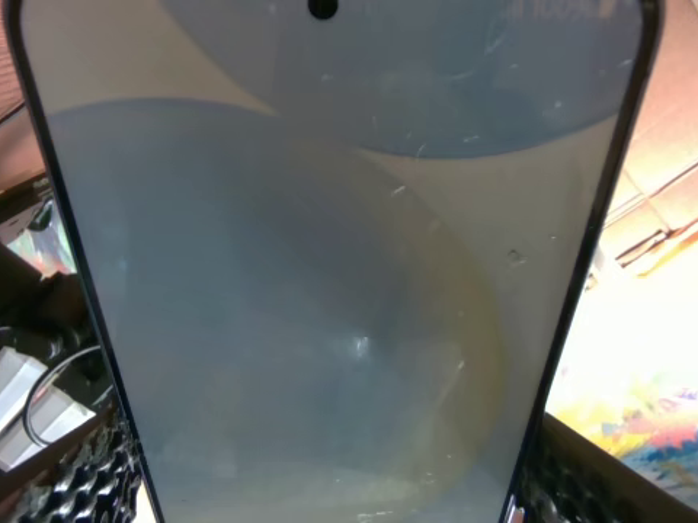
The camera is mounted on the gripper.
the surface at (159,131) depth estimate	6.0 cm
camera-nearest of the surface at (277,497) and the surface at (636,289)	the surface at (277,497)
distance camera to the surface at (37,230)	54.2 cm
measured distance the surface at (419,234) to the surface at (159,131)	3.7 cm
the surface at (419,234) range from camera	6.6 cm
